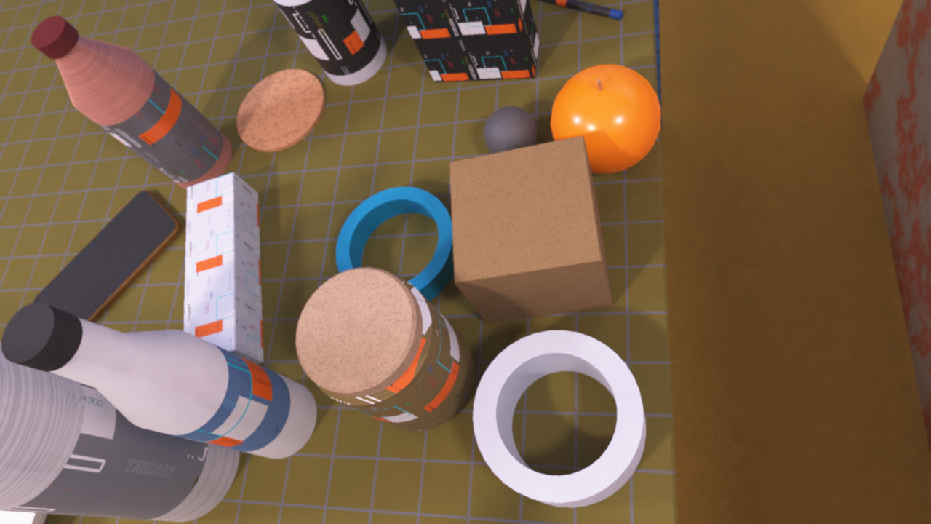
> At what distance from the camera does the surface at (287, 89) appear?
65.0 cm
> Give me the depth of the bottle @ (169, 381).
36.8 cm
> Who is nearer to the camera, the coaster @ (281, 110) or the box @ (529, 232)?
The box
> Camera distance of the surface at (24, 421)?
34.1 cm
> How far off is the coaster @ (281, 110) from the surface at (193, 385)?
34.2 cm
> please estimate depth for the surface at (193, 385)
37.9 cm
